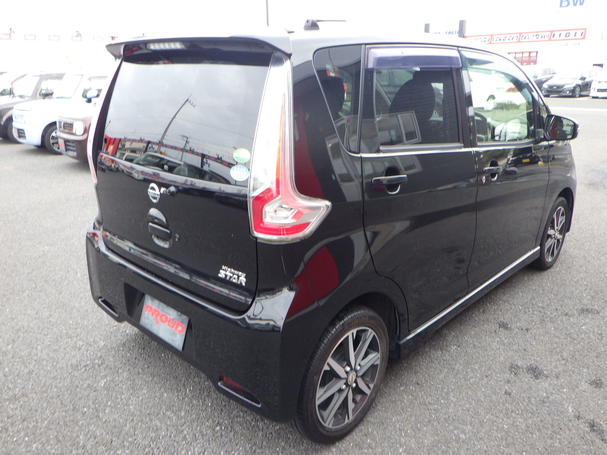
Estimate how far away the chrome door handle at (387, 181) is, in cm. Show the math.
Opposite edges: (371, 182), (407, 179)
True size ≈ 13.2 cm
Apparent size = √((407 - 371)² + (182 - 179)²) = 36 px
Focal length ≈ 490 px
Depth = focal length · true size / apparent size = 490 · 13.2 / 36 = 179.7 cm
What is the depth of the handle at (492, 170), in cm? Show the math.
Opposite edges: (483, 170), (502, 169)
True size ≈ 9.9 cm
Apparent size = √((502 - 483)² + (170 - 169)²) = 19 px
Depth = focal length · true size / apparent size = 490 · 9.9 / 19 = 255.3 cm
